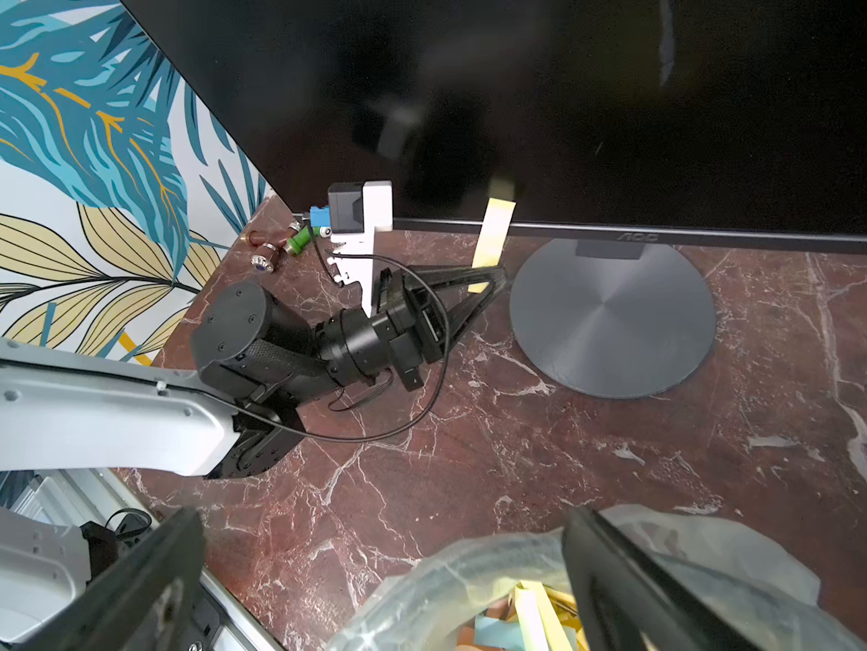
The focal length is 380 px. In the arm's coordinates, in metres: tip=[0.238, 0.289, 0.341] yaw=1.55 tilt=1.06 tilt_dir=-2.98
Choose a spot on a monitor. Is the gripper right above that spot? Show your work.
Monitor: pixel (579, 86)
Going straight down, the gripper lands at: (488, 557)
Offset right in the image ≈ 0.095 m
Offset up in the image ≈ 0.184 m
Image right, in the arm's axes = (cos(yaw), sin(yaw)) = (cos(1.55), sin(1.55)) = (0.021, 1.000)
Image up, in the arm's axes = (-sin(yaw), cos(yaw)) = (-1.000, 0.021)
Move = offset right * image right + offset up * image up = 0.095 * (0.021, 1.000) + 0.184 * (-1.000, 0.021) = (-0.182, 0.099) m
Target = tip + move = (0.238, 0.289) + (-0.182, 0.099) = (0.056, 0.388) m
Distance to move = sqrt((-0.182)^2 + 0.099^2) = 0.207 m
Lined up (within 0.02 m)? 0.207 >= 0.02, so no
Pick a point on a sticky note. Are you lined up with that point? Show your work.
Sticky note: pixel (492, 237)
Going straight down, the gripper lands at: (488, 557)
Offset right in the image ≈ 0.047 m
Offset up in the image ≈ 0.208 m
Image right, in the arm's axes = (cos(yaw), sin(yaw)) = (cos(1.55), sin(1.55)) = (0.021, 1.000)
Image up, in the arm's axes = (-sin(yaw), cos(yaw)) = (-1.000, 0.021)
Move = offset right * image right + offset up * image up = 0.047 * (0.021, 1.000) + 0.208 * (-1.000, 0.021) = (-0.207, 0.051) m
Target = tip + move = (0.238, 0.289) + (-0.207, 0.051) = (0.031, 0.340) m
Distance to move = sqrt((-0.207)^2 + 0.051^2) = 0.213 m
Lined up (within 0.02 m)? 0.213 >= 0.02, so no
